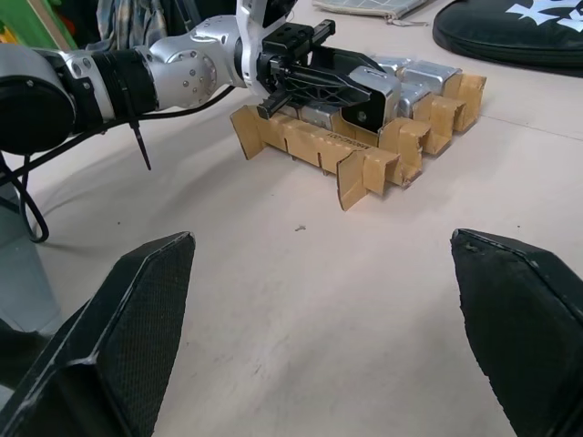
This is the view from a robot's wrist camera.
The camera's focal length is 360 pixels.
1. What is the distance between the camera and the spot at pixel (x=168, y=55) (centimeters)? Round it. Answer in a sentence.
Relative to the camera, the spot at pixel (x=168, y=55) sits at a depth of 31 centimeters.
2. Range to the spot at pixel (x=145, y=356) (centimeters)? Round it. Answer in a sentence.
The spot at pixel (x=145, y=356) lies at roughly 7 centimeters from the camera.
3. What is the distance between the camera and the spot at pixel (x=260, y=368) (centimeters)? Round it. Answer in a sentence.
The camera is separated from the spot at pixel (x=260, y=368) by 21 centimeters.
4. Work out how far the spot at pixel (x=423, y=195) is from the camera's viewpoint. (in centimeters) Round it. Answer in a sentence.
From the viewpoint of this photo, the spot at pixel (x=423, y=195) is 28 centimeters away.
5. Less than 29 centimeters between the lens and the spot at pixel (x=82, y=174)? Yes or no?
no
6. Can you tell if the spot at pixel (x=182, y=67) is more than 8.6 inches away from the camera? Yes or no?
yes
